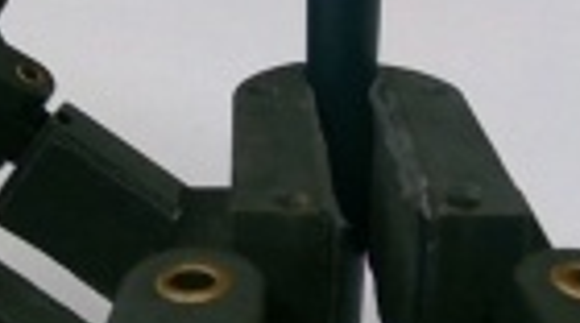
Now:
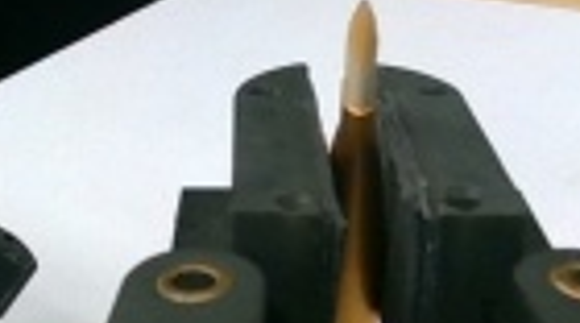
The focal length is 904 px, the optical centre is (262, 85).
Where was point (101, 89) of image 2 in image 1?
out of view
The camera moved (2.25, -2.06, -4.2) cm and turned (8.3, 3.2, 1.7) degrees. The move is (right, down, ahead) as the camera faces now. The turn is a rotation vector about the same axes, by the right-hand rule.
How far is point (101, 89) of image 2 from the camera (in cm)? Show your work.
Match in image 1: out of view, so can't triangulate
Depth ≈ 54.9 cm
